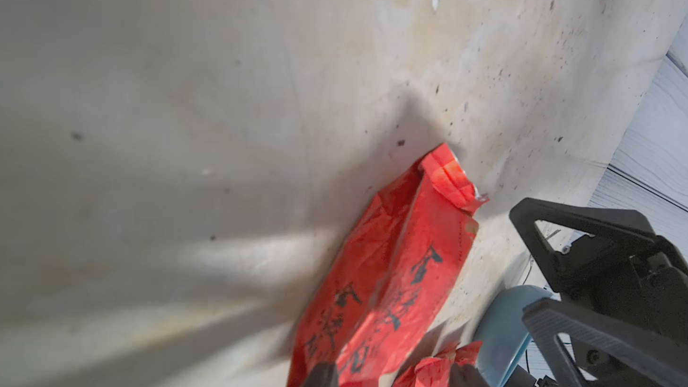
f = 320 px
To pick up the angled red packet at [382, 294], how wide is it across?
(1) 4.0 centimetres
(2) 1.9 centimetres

(1)

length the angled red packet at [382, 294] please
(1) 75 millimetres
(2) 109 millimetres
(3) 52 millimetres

(1)

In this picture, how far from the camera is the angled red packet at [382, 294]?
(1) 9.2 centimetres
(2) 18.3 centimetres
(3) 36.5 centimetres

(1)

